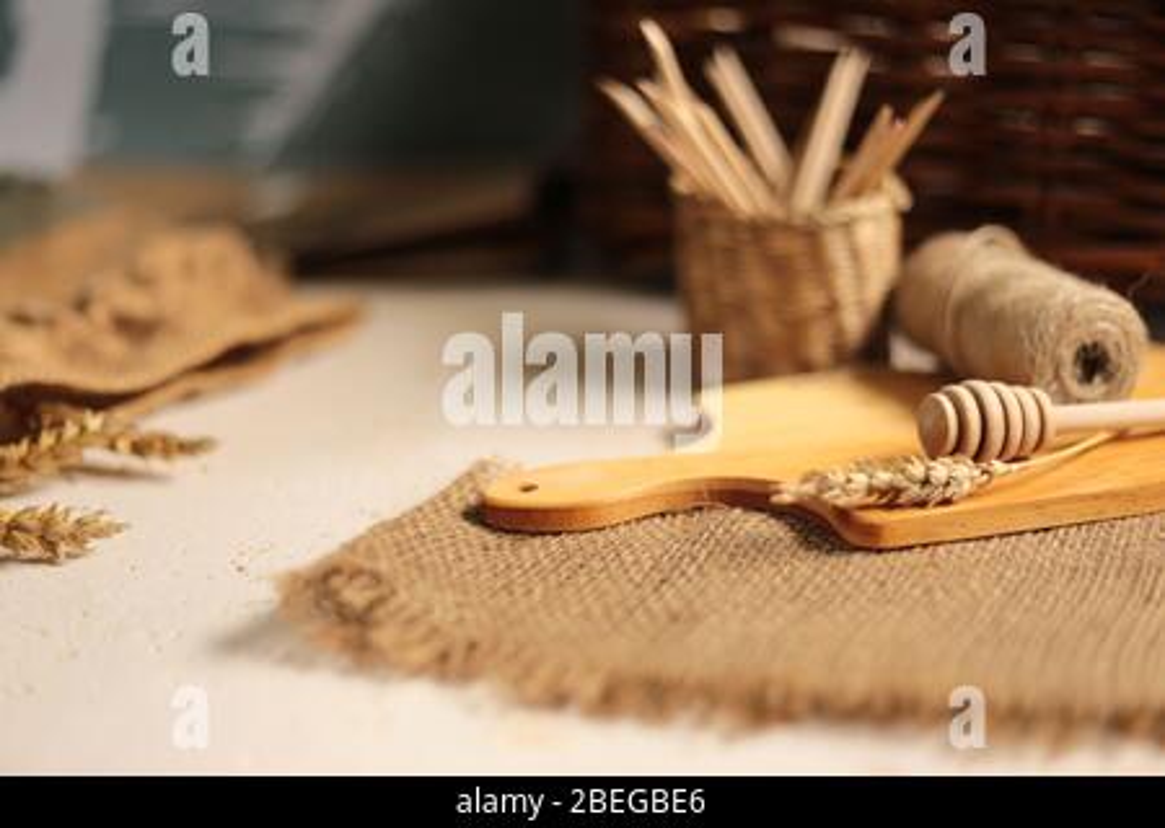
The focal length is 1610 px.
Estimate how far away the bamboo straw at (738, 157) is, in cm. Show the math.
Edges: (699, 104), (771, 211)
Actual span: about 7.0 cm
Apparent span = sqrt((771 - 699)^2 + (211 - 104)^2) = 129 px
Distance = focal length * actual span / apparent span = 1610 * 7.0 / 129 = 87.4 cm
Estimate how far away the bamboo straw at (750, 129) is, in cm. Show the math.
Edges: (714, 50), (790, 187)
Actual span: about 8.8 cm
Apparent span = sqrt((790 - 714)^2 + (187 - 50)^2) = 157 px
Distance = focal length * actual span / apparent span = 1610 * 8.8 / 157 = 90.2 cm
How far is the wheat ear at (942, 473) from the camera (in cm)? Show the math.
Edges: (777, 488), (1089, 449)
Actual span: about 13.2 cm
Apparent span = sqrt((1089 - 777)^2 + (488 - 449)^2) = 314 px
Distance = focal length * actual span / apparent span = 1610 * 13.2 / 314 = 67.7 cm
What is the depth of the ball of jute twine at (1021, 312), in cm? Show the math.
Edges: (906, 258), (1133, 389)
Actual span: about 12.7 cm
Apparent span = sqrt((1133 - 906)^2 + (389 - 258)^2) = 262 px
Distance = focal length * actual span / apparent span = 1610 * 12.7 / 262 = 78.0 cm
